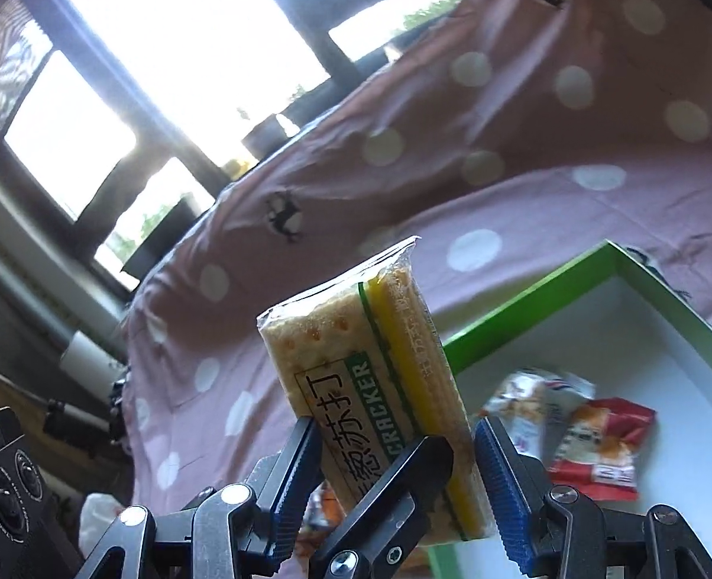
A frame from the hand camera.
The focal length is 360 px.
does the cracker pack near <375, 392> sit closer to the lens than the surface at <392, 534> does no
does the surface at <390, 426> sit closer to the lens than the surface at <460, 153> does yes
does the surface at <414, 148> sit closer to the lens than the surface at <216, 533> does no
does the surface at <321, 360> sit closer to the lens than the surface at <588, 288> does yes
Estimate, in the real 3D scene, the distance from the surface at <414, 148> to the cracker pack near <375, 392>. around 19.8 inches
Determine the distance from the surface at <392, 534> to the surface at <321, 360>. around 2.2 inches
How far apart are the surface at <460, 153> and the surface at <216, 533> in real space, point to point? around 21.2 inches
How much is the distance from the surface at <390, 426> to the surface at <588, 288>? around 8.4 inches
